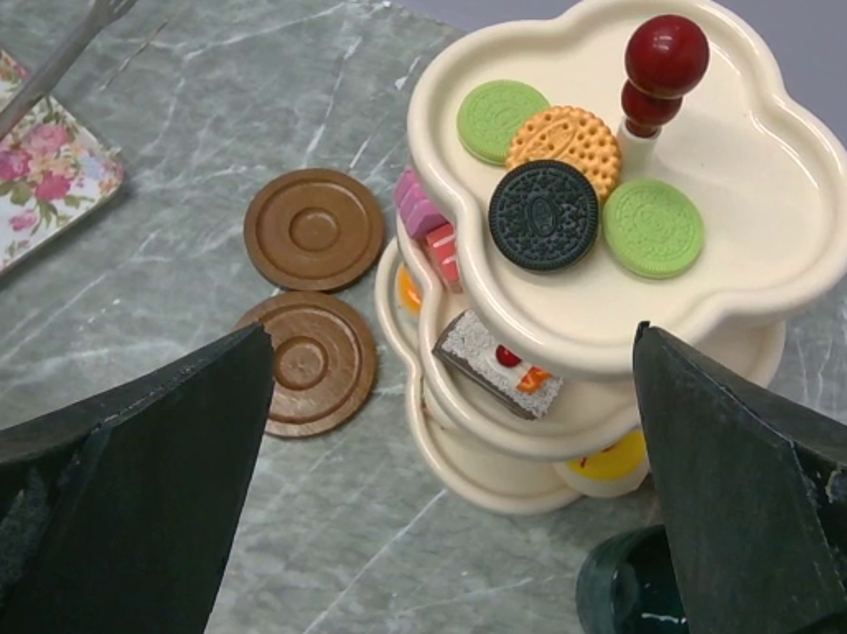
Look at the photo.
[request] Which side should I shove the orange biscuit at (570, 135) from, left or right, so it slides out of the frame across the closer side edge?
A. left
B. right
[reply] A.
[request] Sideways bump of the orange biscuit with the gripper: leading edge is left or right, camera view?
A. right
B. left
[reply] A.
